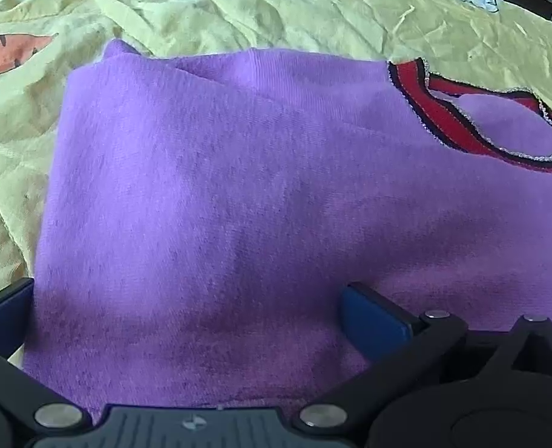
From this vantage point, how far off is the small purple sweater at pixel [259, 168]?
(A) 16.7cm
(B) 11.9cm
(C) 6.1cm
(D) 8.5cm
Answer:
A
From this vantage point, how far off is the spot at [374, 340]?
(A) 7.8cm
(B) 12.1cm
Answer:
B
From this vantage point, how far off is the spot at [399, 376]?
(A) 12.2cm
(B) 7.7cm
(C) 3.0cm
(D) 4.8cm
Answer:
B
